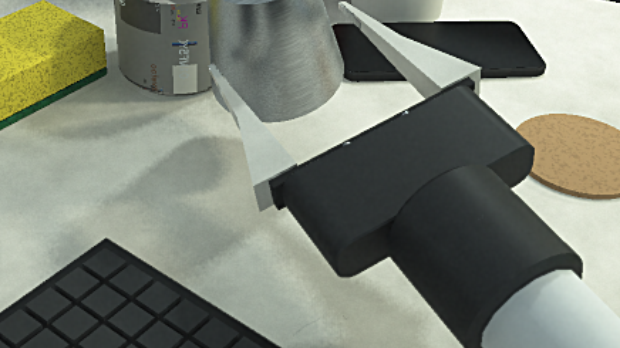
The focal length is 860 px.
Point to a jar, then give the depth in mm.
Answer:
[165, 7], 549 mm

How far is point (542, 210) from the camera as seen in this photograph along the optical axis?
0.53 metres

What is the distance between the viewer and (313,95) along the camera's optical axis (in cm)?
50.0

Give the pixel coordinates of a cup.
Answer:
(270, 30)

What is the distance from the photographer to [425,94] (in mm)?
457

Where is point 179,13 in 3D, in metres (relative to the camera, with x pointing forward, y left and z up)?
(0.552, 0.084, 0.104)

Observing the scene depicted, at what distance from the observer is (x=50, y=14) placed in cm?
59.9

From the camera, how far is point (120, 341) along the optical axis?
402mm

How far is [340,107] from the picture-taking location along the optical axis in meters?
0.60

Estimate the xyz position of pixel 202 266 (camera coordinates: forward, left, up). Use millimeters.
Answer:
(469, 59, -51)

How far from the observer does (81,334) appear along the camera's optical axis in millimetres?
403

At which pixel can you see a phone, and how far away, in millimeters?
[457,39], 674 millimeters

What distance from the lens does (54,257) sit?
1.525 ft
